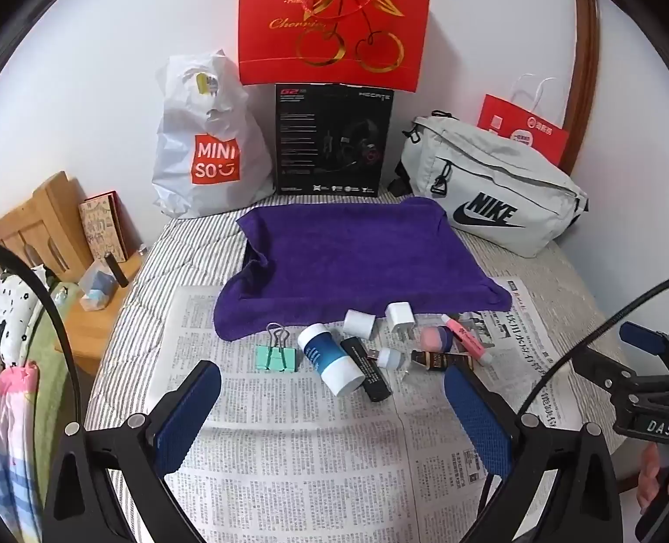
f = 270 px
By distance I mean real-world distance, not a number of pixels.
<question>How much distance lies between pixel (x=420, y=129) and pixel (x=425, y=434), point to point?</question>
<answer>51.2cm</answer>
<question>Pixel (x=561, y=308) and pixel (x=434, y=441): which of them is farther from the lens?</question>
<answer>pixel (x=561, y=308)</answer>
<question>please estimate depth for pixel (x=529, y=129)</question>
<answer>41.5cm</answer>
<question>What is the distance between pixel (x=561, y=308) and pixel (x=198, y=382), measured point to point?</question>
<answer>53.9cm</answer>
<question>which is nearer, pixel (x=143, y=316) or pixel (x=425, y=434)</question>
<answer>pixel (x=425, y=434)</answer>
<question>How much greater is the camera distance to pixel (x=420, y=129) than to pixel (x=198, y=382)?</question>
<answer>38.0cm</answer>
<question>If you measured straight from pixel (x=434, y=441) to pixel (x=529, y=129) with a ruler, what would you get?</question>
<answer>62.7cm</answer>
